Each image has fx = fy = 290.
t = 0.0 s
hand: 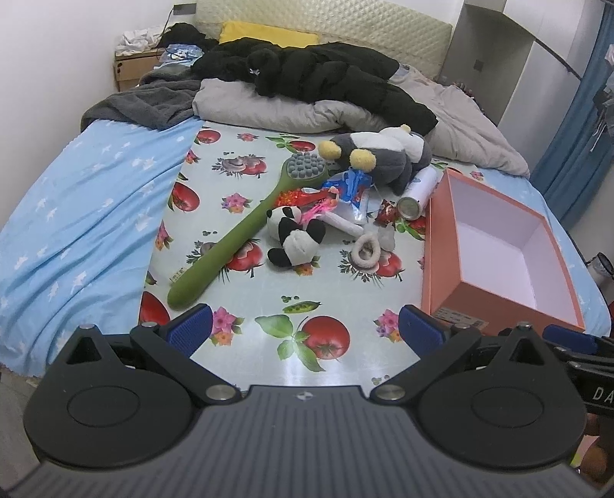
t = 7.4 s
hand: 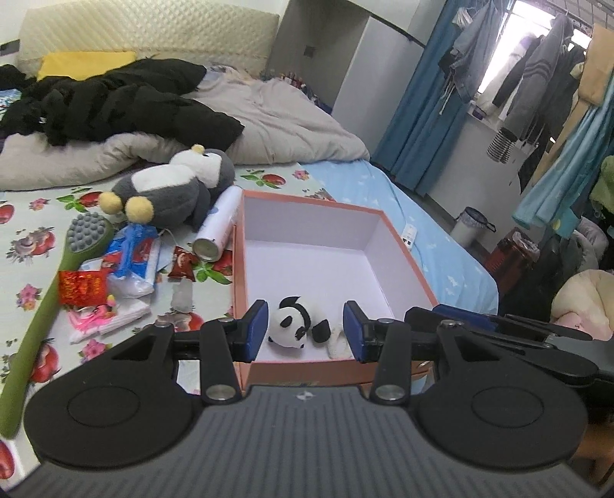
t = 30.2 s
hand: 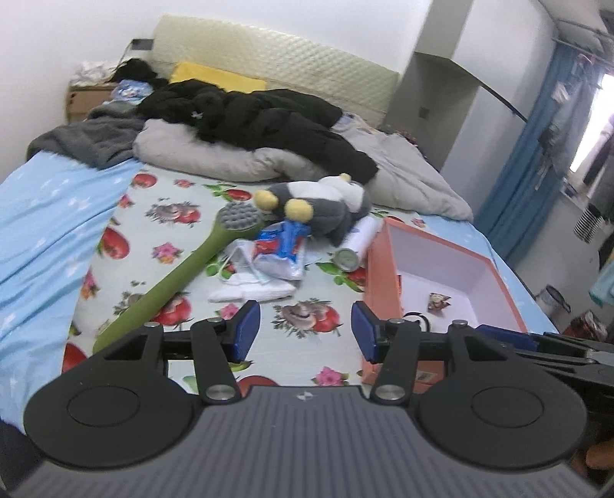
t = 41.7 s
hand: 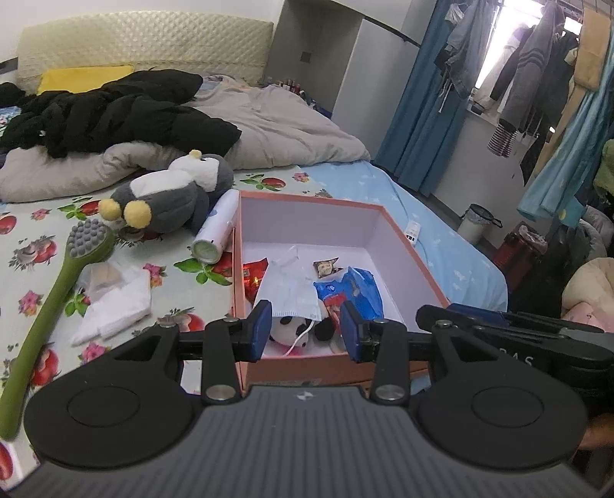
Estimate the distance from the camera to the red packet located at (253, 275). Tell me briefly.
It's roughly 0.494 m from the lens.
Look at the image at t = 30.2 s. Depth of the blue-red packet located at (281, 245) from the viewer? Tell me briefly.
Close to 0.506 m.
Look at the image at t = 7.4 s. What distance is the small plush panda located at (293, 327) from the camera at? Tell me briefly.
It's about 0.393 m away.
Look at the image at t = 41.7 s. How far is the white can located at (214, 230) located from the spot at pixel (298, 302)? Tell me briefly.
Straight line: 0.213 m.
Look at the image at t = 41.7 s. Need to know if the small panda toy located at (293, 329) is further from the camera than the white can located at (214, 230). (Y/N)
N.
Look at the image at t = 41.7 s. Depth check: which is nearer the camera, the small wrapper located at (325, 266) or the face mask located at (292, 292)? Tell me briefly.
The face mask.
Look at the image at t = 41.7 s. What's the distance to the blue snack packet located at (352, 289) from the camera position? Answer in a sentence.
The blue snack packet located at (352, 289) sits about 0.469 m away.
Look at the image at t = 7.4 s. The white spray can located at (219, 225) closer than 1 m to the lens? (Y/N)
Y.
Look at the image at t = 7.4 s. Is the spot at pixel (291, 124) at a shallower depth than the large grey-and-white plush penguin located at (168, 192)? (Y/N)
N.
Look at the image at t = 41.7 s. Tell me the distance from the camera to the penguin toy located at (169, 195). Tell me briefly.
About 0.469 m from the camera.
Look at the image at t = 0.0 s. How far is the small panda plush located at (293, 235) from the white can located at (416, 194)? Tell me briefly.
~0.308 m
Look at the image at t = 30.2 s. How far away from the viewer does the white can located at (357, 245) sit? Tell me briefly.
I'd estimate 0.602 m.
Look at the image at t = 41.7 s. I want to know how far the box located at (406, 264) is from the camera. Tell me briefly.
Approximately 0.514 m.
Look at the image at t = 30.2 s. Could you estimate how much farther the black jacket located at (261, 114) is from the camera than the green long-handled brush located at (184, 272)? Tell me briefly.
by 0.393 m
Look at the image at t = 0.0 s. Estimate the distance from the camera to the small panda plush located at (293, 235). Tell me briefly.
It's roughly 0.449 m from the lens.
